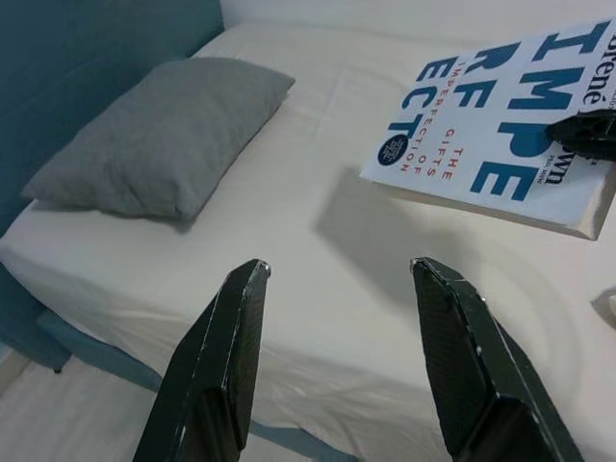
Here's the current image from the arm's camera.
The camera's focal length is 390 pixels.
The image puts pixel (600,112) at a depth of 9.5 inches.
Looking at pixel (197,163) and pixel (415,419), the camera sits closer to pixel (415,419).
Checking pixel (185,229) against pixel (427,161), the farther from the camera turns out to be pixel (185,229).
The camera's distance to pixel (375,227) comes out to 20.3 inches.
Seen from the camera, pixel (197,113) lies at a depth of 21.8 inches.
